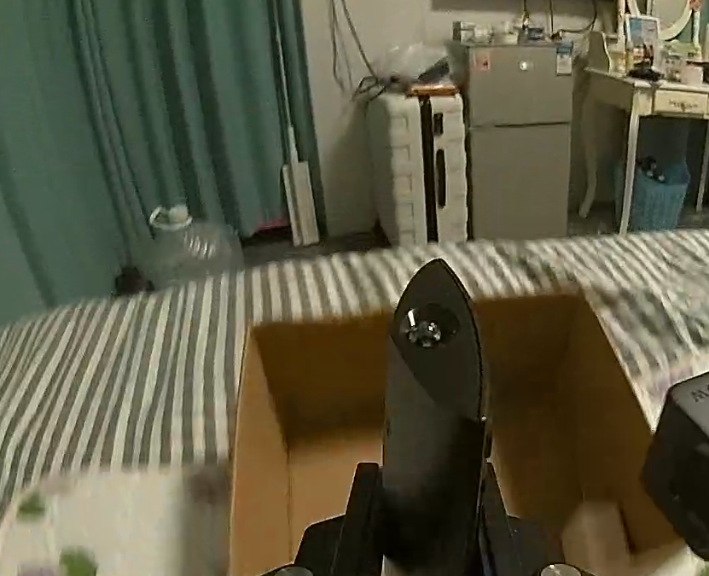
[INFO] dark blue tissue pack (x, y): Dark blue tissue pack not found.
[INFO] striped sheet pixel: (x=15, y=377)
